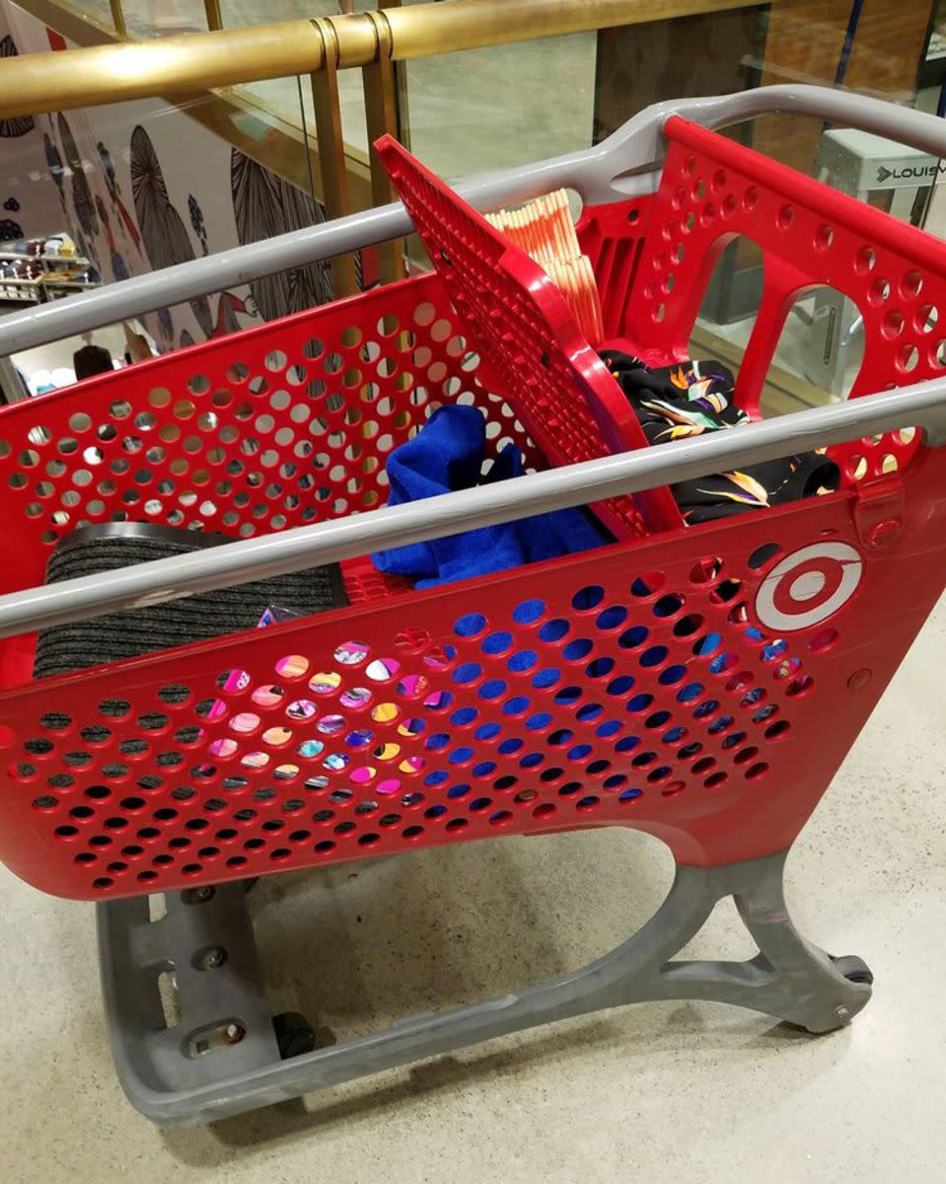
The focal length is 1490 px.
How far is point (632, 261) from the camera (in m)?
1.780
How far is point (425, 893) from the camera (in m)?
1.907
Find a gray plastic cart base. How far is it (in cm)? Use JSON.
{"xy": [247, 1041], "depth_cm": 163.3}
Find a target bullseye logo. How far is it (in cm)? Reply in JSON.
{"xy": [809, 586], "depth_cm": 133.4}
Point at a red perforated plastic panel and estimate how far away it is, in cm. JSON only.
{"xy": [527, 338], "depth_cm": 134.9}
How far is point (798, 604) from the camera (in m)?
1.347
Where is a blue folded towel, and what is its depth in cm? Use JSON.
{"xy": [462, 469], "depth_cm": 167.9}
